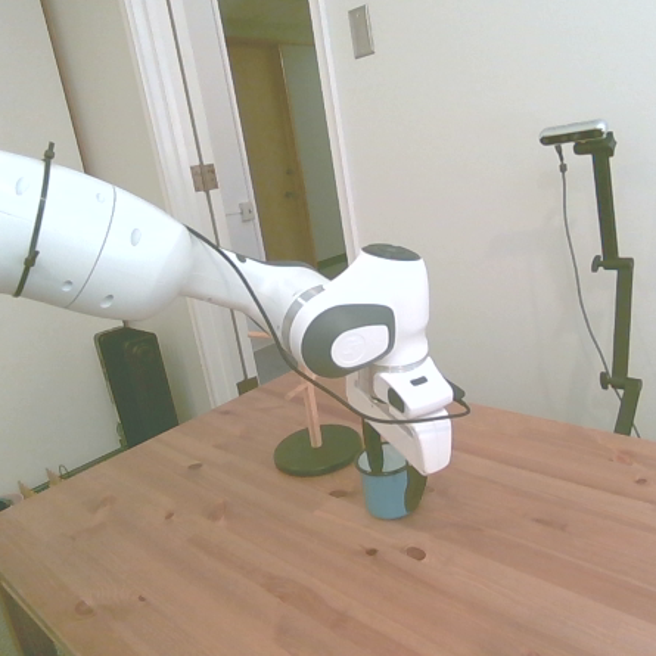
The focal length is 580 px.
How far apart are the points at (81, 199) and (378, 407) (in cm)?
43.2
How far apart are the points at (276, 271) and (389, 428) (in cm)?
23.9
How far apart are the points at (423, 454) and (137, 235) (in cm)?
38.7
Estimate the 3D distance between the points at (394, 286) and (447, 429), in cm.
17.8
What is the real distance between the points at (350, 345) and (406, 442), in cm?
16.9
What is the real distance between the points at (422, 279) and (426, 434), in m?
0.174
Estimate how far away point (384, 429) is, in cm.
74.5
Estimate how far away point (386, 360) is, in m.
0.671
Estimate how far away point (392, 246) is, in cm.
66.8
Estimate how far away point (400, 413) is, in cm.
67.7
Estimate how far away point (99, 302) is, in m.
0.458
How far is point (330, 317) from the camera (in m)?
0.593
